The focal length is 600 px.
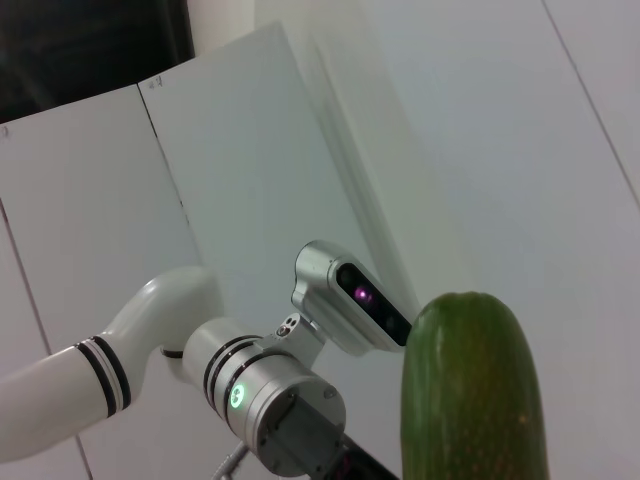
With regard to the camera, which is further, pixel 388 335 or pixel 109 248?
pixel 109 248

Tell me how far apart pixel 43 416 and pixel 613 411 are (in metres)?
0.532

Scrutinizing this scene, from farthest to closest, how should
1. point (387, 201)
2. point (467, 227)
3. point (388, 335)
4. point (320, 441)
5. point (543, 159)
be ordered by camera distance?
point (387, 201)
point (467, 227)
point (543, 159)
point (388, 335)
point (320, 441)

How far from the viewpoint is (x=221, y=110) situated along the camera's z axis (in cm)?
125.4

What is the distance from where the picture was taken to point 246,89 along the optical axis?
49.15 inches

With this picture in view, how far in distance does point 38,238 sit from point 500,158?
1012mm

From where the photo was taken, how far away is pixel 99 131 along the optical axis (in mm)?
1275

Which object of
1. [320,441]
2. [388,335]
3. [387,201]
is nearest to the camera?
[320,441]

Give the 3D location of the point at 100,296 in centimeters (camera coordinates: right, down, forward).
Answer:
(-47.2, 11.4, 127.2)

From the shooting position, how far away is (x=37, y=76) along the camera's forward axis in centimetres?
286.7

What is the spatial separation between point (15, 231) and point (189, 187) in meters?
0.381

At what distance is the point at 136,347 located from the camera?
45.1 cm

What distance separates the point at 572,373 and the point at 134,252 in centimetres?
90.7

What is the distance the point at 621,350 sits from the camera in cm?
58.0

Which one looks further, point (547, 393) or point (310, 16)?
point (310, 16)

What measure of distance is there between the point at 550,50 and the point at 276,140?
0.778m

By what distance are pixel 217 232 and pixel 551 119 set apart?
2.708 ft

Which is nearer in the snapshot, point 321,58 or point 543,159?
point 543,159

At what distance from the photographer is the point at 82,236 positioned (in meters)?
1.278

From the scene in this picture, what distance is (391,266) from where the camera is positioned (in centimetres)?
116.5

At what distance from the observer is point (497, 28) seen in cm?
58.5

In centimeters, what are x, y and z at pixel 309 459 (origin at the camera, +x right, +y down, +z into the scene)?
(-0.9, 11.5, 32.2)

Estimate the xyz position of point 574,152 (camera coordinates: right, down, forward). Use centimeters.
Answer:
(22.1, -8.0, 54.4)
